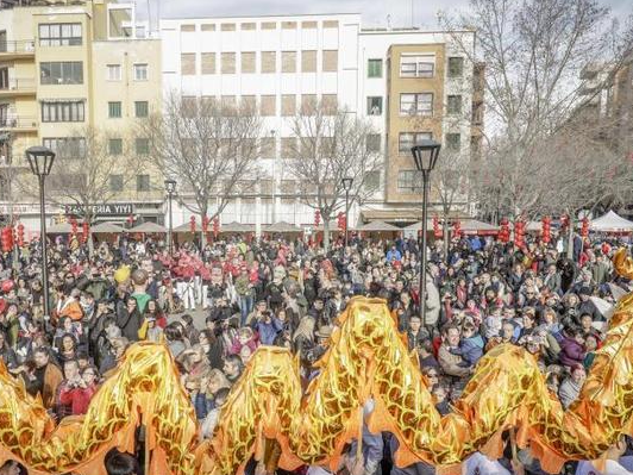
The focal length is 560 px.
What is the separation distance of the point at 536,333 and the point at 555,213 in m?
24.8

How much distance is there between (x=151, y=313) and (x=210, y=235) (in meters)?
21.7

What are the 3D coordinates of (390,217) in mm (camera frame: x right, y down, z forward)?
(4444, -1238, 35257)

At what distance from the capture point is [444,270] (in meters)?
16.5

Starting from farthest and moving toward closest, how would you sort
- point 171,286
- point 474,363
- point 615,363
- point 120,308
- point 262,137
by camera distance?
point 262,137 → point 171,286 → point 120,308 → point 474,363 → point 615,363

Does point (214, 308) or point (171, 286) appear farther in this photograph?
point (171, 286)

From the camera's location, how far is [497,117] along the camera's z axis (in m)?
27.7

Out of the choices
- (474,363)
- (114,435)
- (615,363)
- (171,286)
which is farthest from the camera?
(171,286)

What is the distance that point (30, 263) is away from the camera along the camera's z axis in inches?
769

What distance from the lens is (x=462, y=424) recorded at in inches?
189

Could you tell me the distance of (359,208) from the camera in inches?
1415

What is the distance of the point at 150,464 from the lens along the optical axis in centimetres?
447

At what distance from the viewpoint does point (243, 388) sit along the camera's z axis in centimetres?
452

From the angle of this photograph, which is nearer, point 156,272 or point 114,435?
point 114,435

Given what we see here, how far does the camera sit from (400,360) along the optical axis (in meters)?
4.68

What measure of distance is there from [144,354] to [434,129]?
32.3m

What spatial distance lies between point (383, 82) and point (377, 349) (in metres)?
34.0

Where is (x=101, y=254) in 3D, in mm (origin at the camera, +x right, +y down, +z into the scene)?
(-8842, 675, 21910)

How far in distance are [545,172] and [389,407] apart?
22460 millimetres

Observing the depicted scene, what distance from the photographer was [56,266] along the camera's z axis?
16.8 metres

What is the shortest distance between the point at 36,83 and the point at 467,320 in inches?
1392

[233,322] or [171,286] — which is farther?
[171,286]

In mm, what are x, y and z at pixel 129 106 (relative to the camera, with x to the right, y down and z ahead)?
(-12462, -8715, 35785)
